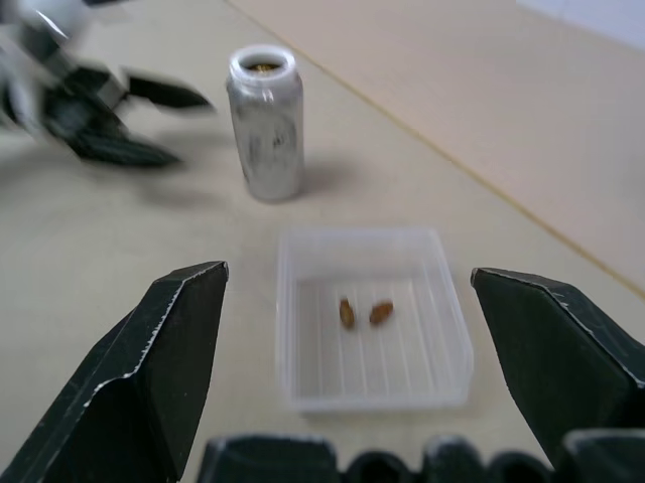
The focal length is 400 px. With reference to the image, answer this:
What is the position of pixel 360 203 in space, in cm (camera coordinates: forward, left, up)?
(33.4, -3.6, 3.1)

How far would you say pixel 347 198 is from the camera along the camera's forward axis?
0.34 metres

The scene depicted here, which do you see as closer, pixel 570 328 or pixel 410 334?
pixel 570 328

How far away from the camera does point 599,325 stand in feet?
0.21

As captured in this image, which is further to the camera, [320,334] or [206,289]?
[320,334]

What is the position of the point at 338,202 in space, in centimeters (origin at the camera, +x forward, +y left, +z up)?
(33.5, -1.7, 3.2)

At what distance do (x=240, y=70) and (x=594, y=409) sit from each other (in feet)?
0.90

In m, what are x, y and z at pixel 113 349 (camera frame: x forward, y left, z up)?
(0.061, 0.032, -0.017)

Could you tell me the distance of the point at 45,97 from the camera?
282mm

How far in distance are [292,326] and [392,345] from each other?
0.214ft

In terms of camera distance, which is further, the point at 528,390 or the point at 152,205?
the point at 152,205

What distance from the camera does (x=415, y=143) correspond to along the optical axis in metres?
0.39

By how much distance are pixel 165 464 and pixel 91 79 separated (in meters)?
0.32

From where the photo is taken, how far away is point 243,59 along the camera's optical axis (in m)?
0.28

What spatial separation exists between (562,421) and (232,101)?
0.27 metres

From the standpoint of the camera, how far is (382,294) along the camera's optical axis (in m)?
0.28

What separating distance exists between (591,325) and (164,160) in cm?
28.8

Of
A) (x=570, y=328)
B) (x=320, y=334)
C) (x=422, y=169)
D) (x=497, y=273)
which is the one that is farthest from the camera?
(x=422, y=169)

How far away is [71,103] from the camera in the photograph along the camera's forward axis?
0.29m

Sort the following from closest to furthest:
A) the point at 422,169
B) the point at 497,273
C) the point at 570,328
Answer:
the point at 570,328, the point at 497,273, the point at 422,169

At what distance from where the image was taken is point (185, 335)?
0.07m

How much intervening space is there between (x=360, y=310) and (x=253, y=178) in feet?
0.45

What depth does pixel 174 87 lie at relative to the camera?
0.34 m
